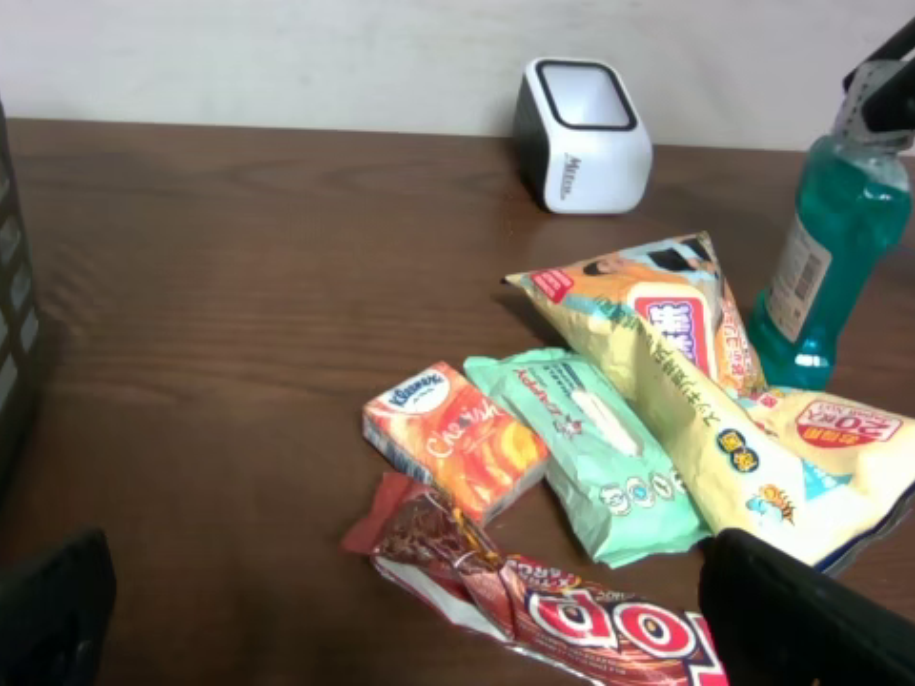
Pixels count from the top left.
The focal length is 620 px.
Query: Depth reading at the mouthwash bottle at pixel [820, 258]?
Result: 31.5 centimeters.
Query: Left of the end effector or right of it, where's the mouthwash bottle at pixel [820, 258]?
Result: Right.
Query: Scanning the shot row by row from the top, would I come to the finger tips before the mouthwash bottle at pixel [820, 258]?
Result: No.
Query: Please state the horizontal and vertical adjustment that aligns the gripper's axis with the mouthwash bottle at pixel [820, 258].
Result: 21.4 centimeters right, 2.6 centimeters down.
